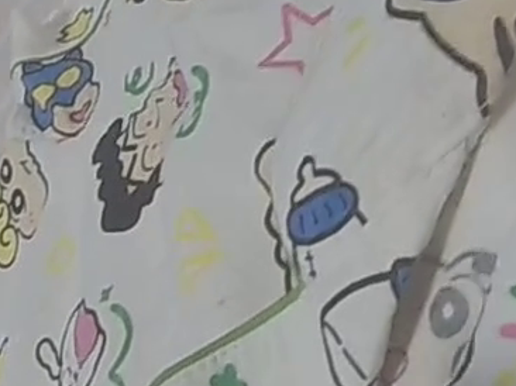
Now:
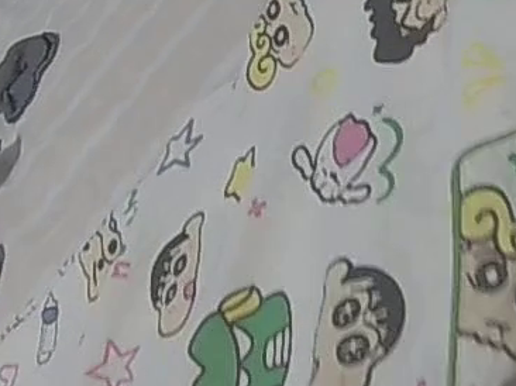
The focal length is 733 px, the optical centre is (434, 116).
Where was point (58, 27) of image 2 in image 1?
out of view
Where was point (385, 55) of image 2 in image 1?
[113, 221]
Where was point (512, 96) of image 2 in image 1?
[229, 278]
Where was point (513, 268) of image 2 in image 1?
out of view
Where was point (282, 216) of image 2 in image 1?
out of view
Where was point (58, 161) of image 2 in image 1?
out of view
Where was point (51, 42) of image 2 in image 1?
out of view
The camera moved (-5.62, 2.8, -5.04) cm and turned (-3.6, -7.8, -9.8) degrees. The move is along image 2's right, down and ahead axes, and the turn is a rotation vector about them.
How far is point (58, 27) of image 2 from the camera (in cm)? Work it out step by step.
Same point in image 1: out of view, so can't triangulate
Depth by eye ≈ 66.6 cm
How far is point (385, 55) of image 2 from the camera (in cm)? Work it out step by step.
Same point in image 1: (113, 221)
Lens distortion: too large to triangulate
Depth by eye ≈ 28.7 cm
